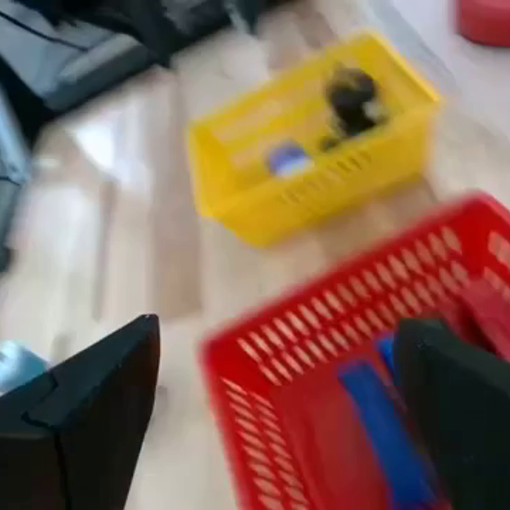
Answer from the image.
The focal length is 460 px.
To head to the red tray at 302,462, should the yellow basket at 265,204 move down or up in the image?
=> Down.
To line up with the gripper, should the red tray at 302,462 travel right or left across the picture?
=> Left.
